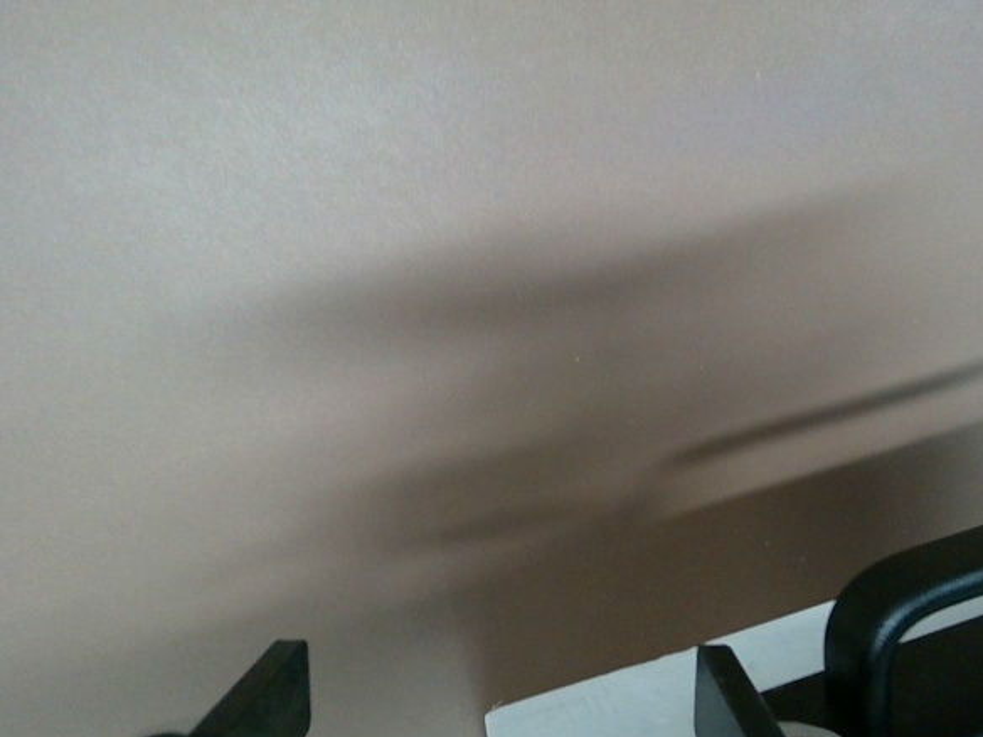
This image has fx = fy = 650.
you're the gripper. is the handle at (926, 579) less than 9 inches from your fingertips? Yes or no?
Yes.

